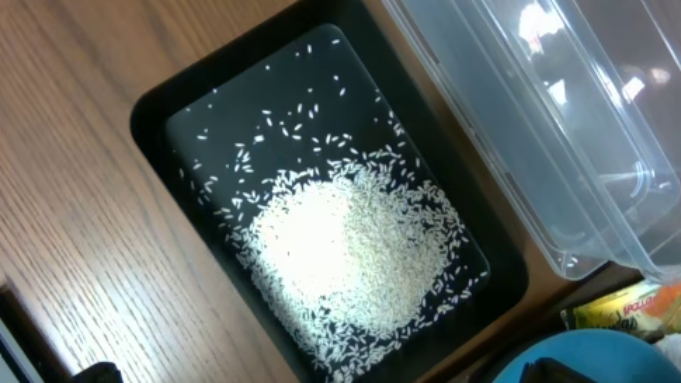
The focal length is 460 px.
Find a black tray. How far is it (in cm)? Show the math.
Position in the image: (332, 6)
Endpoints: (229, 43), (444, 355)
Apparent span = √((444 − 229)² + (355 − 43)²) = 379 px
Physical span ≈ 28.8 cm
Distance from the camera = focal length × physical span / apparent span = 460 × 28.8 / 379 = 35.0 cm
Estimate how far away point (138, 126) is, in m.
0.33
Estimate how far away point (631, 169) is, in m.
0.39
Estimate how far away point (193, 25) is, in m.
0.34
